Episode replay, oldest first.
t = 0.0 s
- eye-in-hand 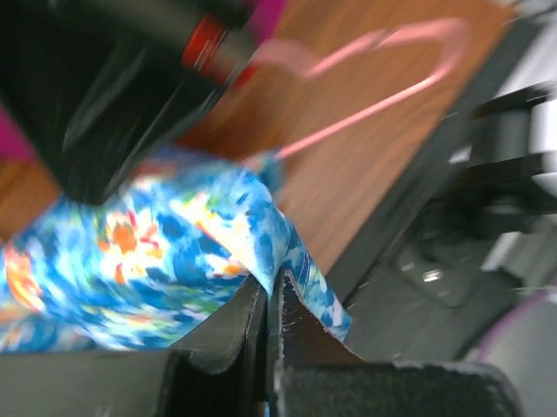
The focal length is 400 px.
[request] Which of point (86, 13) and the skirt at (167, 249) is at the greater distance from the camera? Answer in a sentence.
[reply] Of point (86, 13) and the skirt at (167, 249), the one sitting further away is the skirt at (167, 249).
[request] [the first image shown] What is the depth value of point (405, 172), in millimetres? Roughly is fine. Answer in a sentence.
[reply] Point (405, 172) appears at a camera distance of 401 mm.
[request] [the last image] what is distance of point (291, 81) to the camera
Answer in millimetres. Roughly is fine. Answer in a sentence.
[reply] The camera is separated from point (291, 81) by 439 mm.
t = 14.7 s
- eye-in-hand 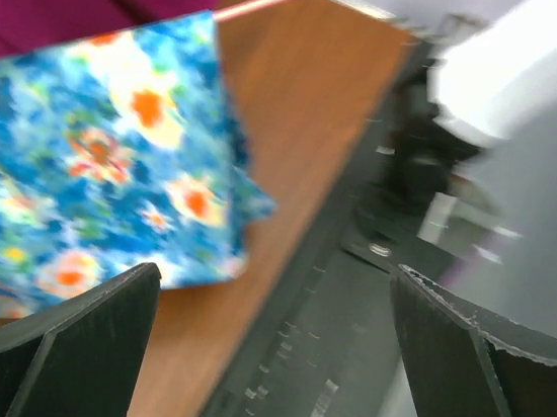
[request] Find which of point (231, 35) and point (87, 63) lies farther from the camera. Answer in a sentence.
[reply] Measured from the camera, the farther of point (231, 35) and point (87, 63) is point (231, 35).
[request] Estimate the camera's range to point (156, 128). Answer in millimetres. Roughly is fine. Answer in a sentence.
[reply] Along the camera's viewing axis, point (156, 128) is 208 mm out.
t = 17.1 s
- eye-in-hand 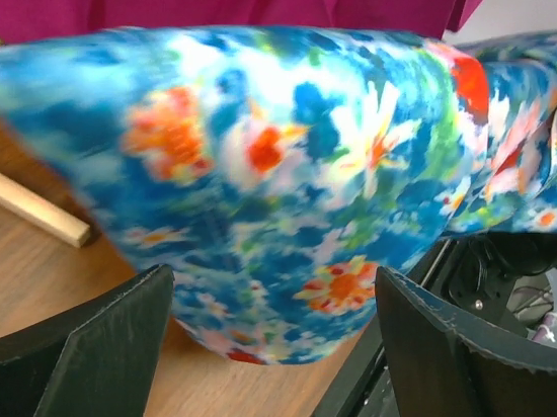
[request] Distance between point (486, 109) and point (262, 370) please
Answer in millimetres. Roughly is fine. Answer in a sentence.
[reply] Going straight from point (486, 109) to point (262, 370) covers 236 mm.
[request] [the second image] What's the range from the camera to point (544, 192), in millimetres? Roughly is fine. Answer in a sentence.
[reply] Point (544, 192) has a depth from the camera of 429 mm.
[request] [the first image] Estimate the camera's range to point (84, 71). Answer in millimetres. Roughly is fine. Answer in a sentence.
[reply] In camera coordinates, point (84, 71) has a depth of 113 mm.
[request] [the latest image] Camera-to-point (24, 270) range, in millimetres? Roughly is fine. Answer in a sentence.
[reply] From the look of it, point (24, 270) is 256 mm from the camera.
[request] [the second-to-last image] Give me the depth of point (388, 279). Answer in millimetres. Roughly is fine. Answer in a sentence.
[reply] Point (388, 279) has a depth from the camera of 387 mm.
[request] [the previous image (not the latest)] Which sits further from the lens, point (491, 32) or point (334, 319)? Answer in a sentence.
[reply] Of point (334, 319) and point (491, 32), the one with the larger depth is point (334, 319).
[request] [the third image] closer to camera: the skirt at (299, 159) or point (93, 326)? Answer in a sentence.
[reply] Between the skirt at (299, 159) and point (93, 326), the one closer to the camera is point (93, 326).
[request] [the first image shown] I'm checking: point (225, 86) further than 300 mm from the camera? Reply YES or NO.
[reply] NO
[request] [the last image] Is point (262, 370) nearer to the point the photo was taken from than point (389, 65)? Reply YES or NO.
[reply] NO
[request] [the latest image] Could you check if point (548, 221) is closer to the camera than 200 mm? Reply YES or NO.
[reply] NO
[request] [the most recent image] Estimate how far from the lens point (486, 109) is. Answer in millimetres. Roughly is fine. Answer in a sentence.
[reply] Point (486, 109) sits 139 mm from the camera.
